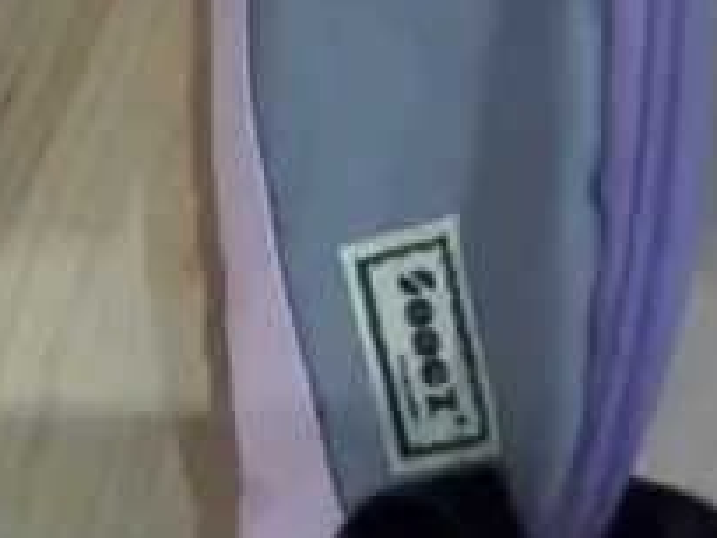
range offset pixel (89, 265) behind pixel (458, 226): 5.3 centimeters
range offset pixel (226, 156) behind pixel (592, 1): 6.7 centimeters
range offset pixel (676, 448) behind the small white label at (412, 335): 7.9 centimeters
